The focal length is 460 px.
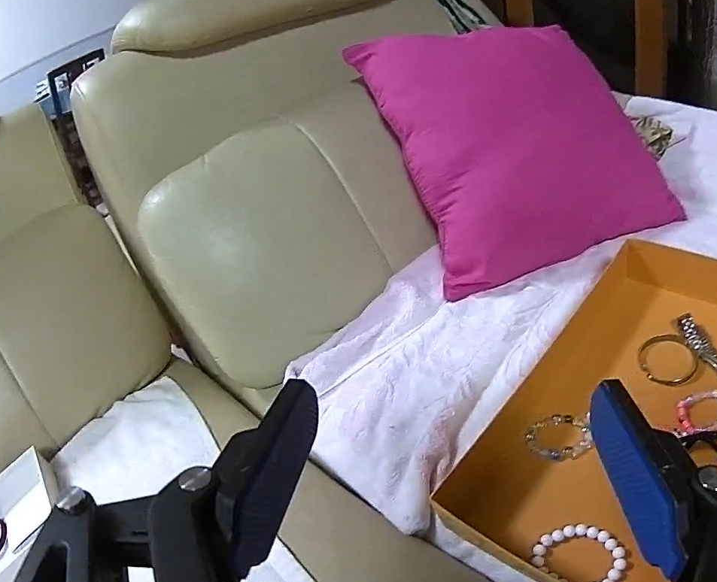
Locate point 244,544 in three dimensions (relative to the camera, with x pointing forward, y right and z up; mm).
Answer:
(75, -23, -47)

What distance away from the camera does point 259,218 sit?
0.550 m

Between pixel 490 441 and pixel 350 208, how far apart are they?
33.8 cm

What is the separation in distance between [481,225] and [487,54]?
0.247m

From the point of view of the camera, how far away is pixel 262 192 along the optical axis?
55.4 centimetres

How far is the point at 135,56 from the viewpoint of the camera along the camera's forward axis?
560 millimetres

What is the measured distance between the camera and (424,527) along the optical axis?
0.380 meters

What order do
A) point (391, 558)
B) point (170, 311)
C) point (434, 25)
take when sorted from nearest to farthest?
point (391, 558) < point (170, 311) < point (434, 25)

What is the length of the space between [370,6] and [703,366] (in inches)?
30.85

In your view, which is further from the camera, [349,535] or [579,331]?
[579,331]

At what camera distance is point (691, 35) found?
817mm

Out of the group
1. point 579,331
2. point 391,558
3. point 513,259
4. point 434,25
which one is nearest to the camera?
point 391,558

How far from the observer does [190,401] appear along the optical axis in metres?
0.562

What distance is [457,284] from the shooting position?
0.552 m

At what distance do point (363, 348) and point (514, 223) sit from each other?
9.05 inches

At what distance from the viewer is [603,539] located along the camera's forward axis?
0.278 m

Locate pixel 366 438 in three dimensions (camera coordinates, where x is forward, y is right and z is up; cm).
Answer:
(46.3, 0.5, -15.2)

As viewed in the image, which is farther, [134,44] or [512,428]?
[134,44]

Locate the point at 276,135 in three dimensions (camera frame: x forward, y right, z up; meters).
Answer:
(0.575, -0.113, 0.199)

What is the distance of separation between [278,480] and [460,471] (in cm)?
27.2

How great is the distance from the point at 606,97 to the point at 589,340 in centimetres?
39.3

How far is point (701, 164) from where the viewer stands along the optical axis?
0.602 m

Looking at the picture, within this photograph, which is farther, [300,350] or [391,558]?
[300,350]
